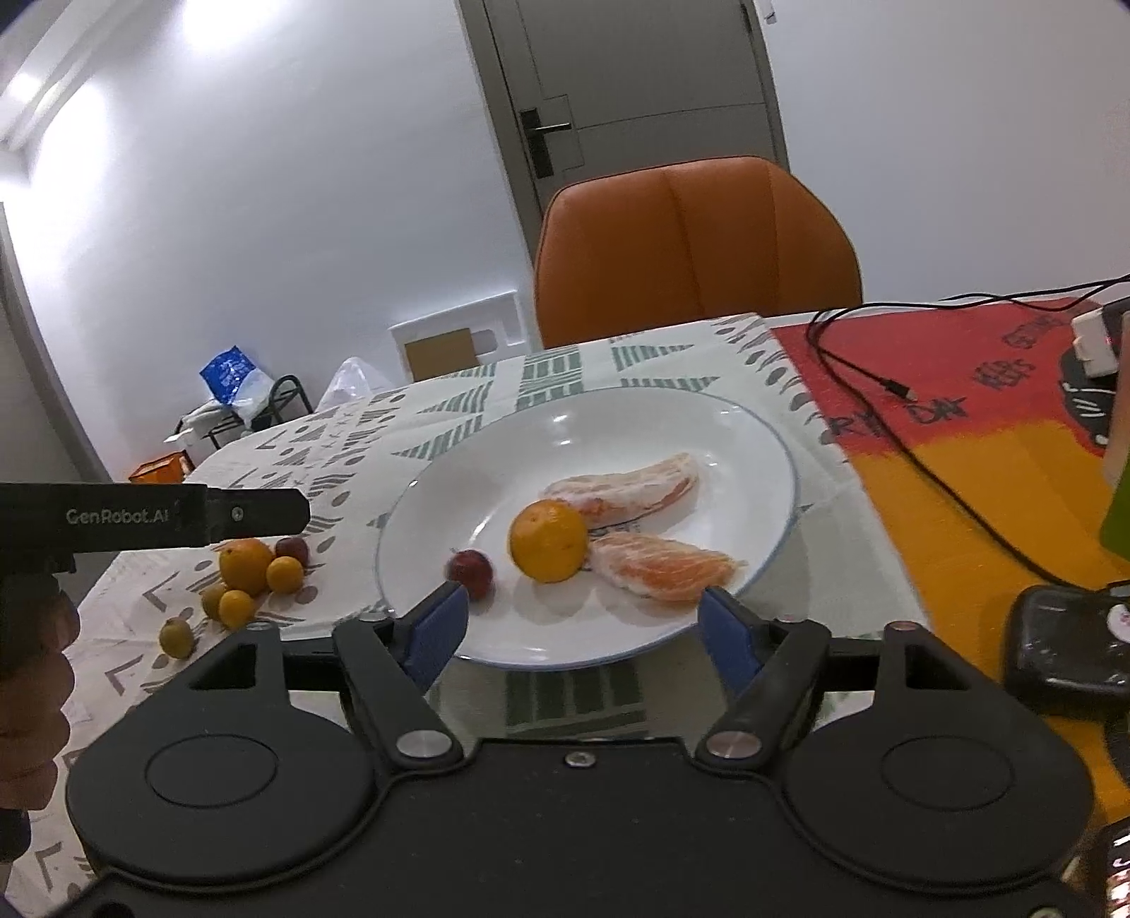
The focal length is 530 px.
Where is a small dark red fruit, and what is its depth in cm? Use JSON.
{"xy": [468, 568], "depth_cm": 24.5}
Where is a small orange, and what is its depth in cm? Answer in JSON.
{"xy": [547, 534], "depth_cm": 23.8}
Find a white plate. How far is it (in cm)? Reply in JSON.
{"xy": [465, 501], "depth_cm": 30.5}
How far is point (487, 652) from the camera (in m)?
0.188
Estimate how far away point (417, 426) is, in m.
0.451
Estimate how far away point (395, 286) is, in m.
1.670
